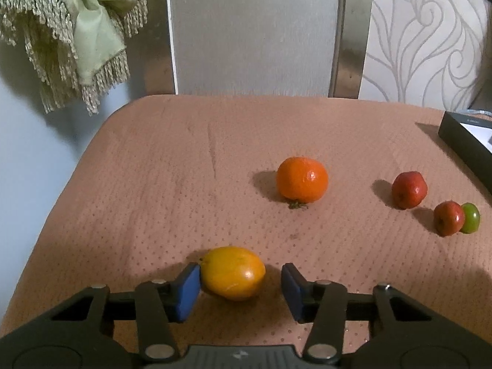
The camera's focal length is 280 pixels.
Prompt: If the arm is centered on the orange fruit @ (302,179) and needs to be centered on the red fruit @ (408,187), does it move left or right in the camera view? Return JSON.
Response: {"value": "right"}

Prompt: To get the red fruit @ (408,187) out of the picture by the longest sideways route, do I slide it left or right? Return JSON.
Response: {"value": "left"}

